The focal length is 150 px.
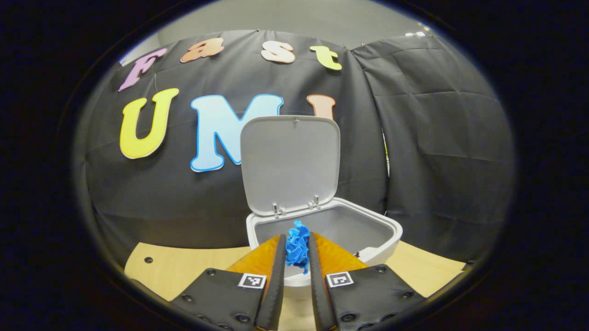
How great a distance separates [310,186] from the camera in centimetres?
32.5

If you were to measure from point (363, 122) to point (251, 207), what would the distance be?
0.87 meters

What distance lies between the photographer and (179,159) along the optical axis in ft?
1.43

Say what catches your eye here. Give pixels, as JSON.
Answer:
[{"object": "wooden desktop", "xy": [184, 267]}, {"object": "garbage bin", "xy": [368, 230]}]

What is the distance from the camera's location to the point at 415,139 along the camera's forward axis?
63.0 centimetres

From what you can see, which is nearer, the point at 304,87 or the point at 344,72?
the point at 304,87

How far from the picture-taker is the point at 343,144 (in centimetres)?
81.0

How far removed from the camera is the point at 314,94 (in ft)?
2.47

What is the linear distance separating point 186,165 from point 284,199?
0.42m

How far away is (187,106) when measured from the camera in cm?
43.5

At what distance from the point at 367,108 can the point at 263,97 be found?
68.7 centimetres

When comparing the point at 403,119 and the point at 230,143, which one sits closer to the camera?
the point at 230,143

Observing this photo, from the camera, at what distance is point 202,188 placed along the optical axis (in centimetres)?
47.2

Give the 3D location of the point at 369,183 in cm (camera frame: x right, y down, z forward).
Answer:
(43.7, 11.4, 78.6)

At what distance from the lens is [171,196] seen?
0.41m

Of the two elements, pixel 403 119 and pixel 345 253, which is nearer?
pixel 345 253

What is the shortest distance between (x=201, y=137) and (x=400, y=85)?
1.21 m

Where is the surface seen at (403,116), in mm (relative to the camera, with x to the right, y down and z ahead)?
(681, -355, 694)
